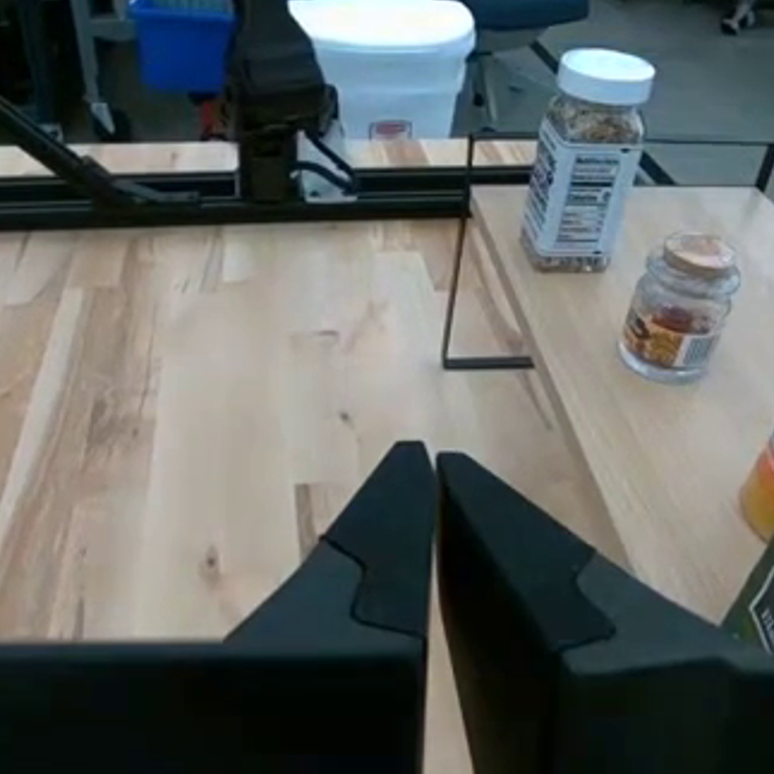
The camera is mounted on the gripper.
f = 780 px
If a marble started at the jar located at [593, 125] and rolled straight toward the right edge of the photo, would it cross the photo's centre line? no
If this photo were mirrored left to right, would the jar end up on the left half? yes
